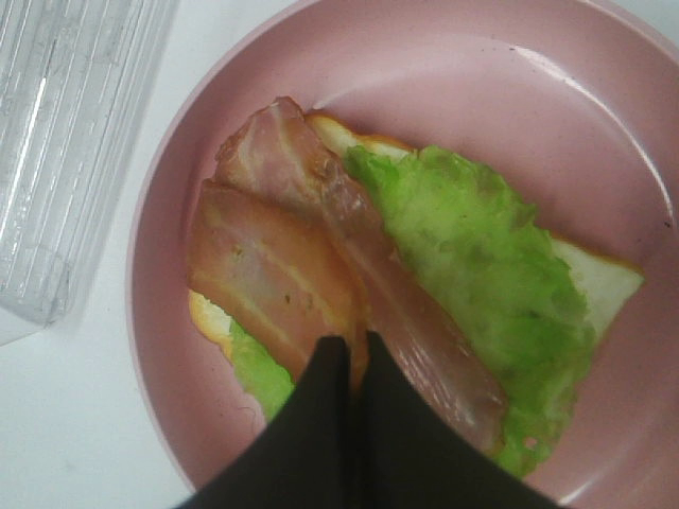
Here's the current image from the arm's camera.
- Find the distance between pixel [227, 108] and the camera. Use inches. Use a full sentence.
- Pixel [227, 108] has a depth from the camera of 7.6 inches.
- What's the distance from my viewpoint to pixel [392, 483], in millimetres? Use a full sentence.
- Pixel [392, 483] has a depth from the camera of 65 millimetres.
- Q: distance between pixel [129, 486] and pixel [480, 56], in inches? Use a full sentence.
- Going straight from pixel [129, 486] to pixel [480, 56] covers 8.9 inches.
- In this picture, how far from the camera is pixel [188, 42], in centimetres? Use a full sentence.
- Measured from the camera, pixel [188, 42] is 22.4 centimetres away.
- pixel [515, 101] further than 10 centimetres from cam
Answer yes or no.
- Yes
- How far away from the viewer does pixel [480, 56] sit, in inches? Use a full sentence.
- From where the picture was taken, pixel [480, 56] is about 7.0 inches away.
